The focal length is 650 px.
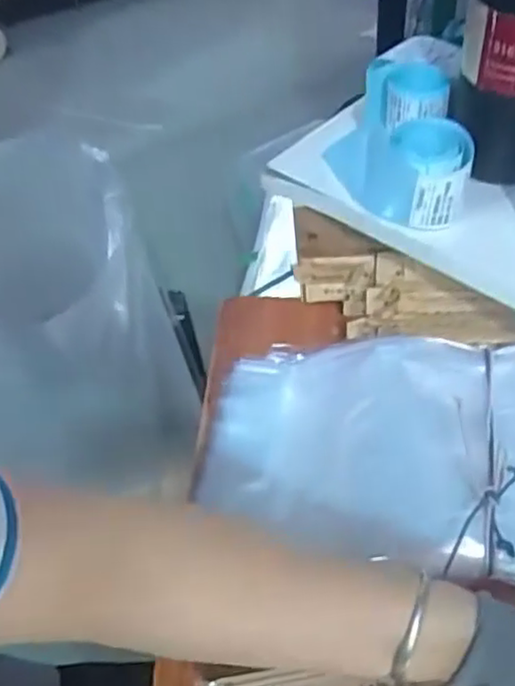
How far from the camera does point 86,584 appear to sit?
302mm

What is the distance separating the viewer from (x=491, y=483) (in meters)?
0.428

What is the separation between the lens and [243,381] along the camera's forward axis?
584mm

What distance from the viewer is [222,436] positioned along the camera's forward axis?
0.553 m

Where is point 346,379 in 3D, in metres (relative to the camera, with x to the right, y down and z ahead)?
(0.076, 0.034, 0.533)

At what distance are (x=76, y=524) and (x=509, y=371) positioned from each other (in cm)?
34.5

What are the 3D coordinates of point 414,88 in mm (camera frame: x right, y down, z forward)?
(133, -199, 561)

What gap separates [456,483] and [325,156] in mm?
304

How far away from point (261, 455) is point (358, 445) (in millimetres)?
83

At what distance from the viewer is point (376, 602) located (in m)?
0.306

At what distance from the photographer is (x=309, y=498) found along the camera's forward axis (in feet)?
1.579

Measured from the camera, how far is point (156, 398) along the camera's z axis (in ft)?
2.711

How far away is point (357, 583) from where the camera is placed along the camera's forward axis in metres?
0.307

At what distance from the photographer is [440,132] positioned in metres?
0.518

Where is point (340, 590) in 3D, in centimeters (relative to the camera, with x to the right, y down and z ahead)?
(4.1, 12.5, 30.7)

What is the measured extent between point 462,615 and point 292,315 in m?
0.389
